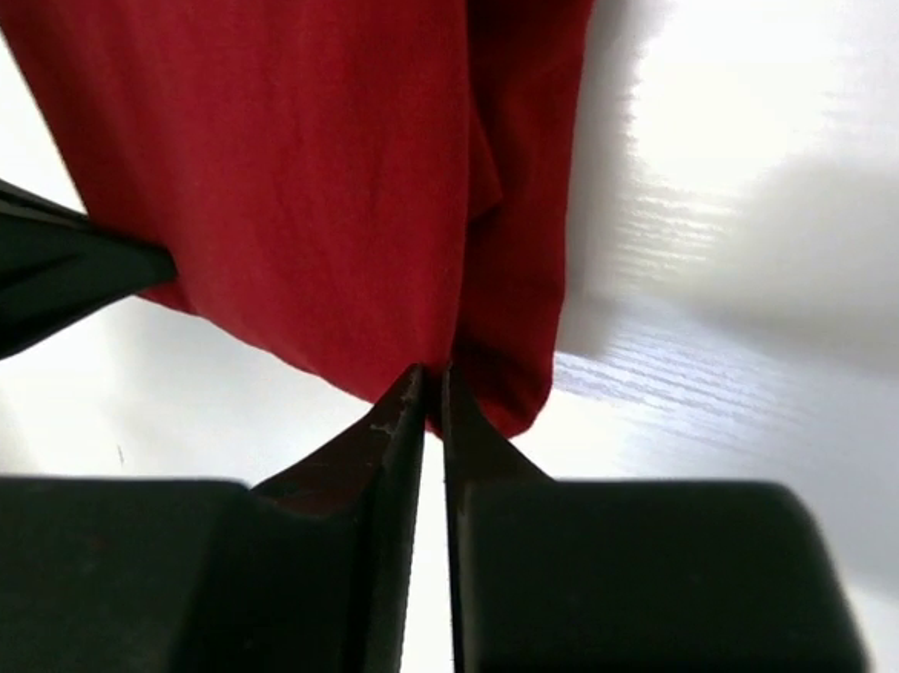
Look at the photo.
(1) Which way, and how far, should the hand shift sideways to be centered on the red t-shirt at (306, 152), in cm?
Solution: 3.5 centimeters left
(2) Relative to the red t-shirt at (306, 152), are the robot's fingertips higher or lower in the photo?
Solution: lower
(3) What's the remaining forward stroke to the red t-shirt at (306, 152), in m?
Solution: 0.053 meters
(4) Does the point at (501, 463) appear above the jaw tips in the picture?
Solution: no
